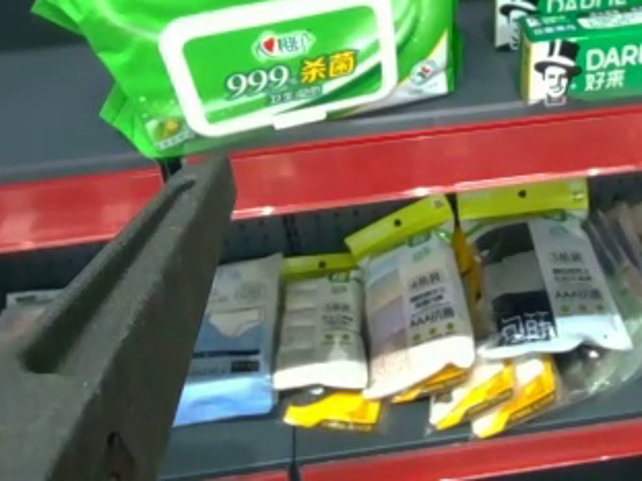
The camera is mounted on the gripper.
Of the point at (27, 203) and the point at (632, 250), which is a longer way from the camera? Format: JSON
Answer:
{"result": "point at (632, 250)"}
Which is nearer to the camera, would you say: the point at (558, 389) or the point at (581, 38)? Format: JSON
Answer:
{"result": "point at (581, 38)"}
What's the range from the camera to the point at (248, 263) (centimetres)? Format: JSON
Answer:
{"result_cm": 85.2}
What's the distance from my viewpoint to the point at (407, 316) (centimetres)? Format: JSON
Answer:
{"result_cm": 75.6}
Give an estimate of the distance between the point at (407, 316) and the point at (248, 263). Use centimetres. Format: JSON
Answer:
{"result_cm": 21.4}
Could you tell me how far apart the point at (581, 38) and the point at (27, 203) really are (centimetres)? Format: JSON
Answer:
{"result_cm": 33.7}
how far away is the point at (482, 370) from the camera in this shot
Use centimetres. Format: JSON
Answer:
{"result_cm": 72.5}
